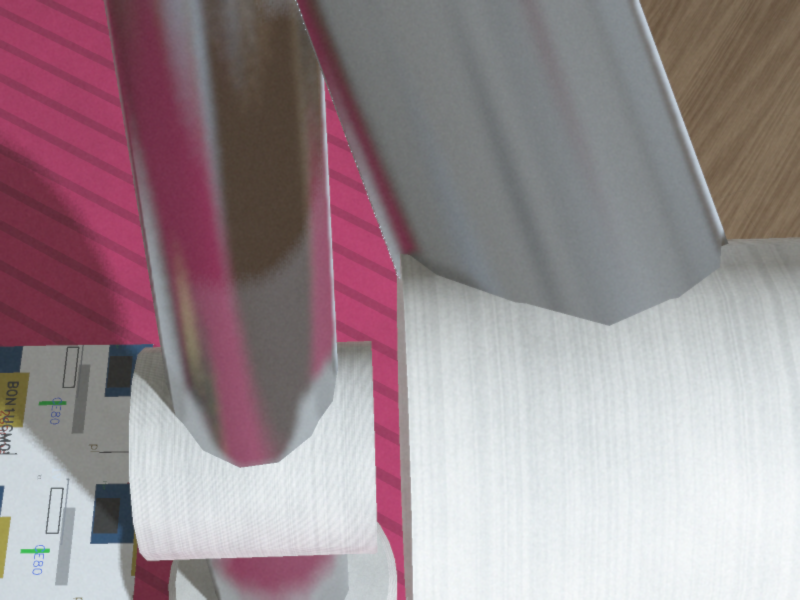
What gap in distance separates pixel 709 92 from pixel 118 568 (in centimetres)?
157.6

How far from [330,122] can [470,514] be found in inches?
27.04

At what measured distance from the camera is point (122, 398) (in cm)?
82.4

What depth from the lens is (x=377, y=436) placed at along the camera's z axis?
812 mm

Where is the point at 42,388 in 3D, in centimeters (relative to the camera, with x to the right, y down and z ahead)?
(-20.3, 5.0, 82.7)

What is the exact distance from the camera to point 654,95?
0.938 ft

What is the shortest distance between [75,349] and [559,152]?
2.001 feet

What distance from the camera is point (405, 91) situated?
28.0 cm

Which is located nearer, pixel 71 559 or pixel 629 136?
pixel 629 136

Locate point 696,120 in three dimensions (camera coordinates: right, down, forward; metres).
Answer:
(0.433, -0.262, 2.124)

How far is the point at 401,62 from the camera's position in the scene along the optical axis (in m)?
0.28

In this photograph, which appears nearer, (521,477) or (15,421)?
(521,477)

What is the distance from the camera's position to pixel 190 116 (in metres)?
0.45

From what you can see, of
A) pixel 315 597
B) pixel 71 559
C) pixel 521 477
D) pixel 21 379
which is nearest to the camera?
pixel 521 477

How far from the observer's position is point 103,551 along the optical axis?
775 mm

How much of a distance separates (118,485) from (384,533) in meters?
0.15

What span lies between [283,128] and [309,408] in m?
0.13

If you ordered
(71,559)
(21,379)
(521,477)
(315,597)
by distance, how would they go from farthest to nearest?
(21,379) > (71,559) > (315,597) > (521,477)

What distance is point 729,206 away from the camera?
6.702 feet

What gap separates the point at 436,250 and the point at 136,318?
59.1 cm

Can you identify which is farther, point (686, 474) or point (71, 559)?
point (71, 559)

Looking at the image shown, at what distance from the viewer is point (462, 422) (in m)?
0.27

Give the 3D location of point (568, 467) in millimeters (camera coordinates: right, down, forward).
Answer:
(31, 30, 264)
